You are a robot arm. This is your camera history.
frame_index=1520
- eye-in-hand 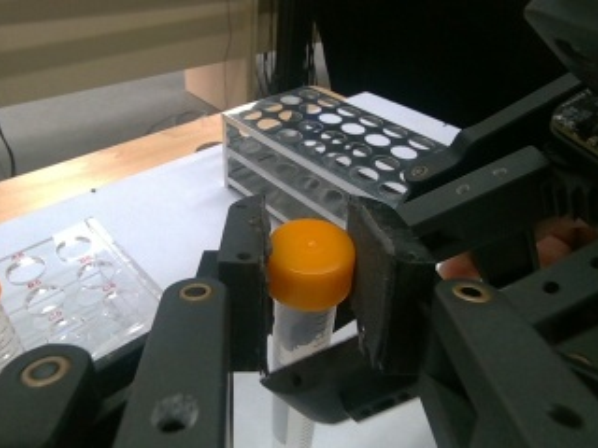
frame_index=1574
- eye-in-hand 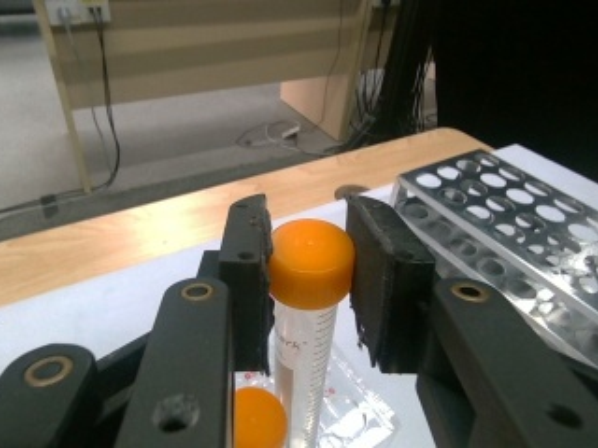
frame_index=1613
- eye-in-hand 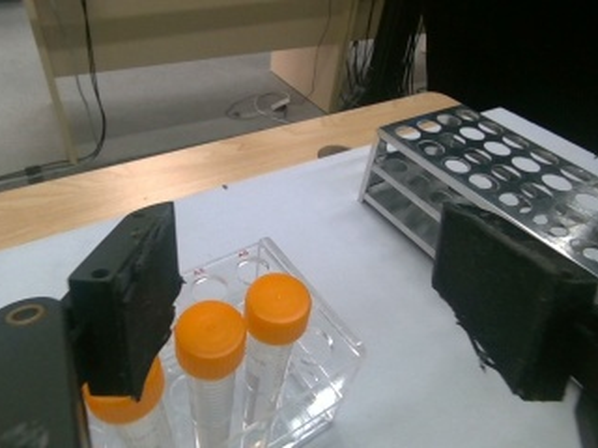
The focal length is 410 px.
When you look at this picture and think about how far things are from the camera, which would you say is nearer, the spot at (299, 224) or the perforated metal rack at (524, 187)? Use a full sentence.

Looking at the spot at (299, 224) and the perforated metal rack at (524, 187), what sits nearer the lens is the perforated metal rack at (524, 187).

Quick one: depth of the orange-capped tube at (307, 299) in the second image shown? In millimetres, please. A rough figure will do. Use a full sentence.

The camera sees the orange-capped tube at (307, 299) in the second image shown at a depth of 93 mm.

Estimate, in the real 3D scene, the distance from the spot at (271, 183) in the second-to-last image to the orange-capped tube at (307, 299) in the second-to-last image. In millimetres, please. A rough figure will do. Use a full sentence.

A string stretched from the spot at (271, 183) in the second-to-last image to the orange-capped tube at (307, 299) in the second-to-last image would measure 375 mm.

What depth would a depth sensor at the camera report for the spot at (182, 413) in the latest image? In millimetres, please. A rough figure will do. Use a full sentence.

The photo places the spot at (182, 413) in the latest image at a depth of 146 mm.

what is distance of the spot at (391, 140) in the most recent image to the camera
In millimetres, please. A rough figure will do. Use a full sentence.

From the lens, the spot at (391, 140) in the most recent image is about 311 mm away.

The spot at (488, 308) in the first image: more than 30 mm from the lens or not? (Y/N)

Y

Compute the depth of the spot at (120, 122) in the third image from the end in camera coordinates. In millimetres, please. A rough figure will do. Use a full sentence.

The z-distance from the camera to the spot at (120, 122) in the third image from the end is 1913 mm.

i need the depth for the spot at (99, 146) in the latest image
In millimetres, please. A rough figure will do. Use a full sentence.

The spot at (99, 146) in the latest image lies at roughly 1516 mm from the camera.

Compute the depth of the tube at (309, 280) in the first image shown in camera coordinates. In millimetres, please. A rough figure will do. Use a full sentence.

The z-distance from the camera to the tube at (309, 280) in the first image shown is 92 mm.

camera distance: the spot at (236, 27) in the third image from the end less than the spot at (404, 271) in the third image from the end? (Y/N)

N

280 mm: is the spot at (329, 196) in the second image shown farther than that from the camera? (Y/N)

Y

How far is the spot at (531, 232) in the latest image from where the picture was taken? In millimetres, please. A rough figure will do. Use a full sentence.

The range from the camera to the spot at (531, 232) in the latest image is 244 mm.

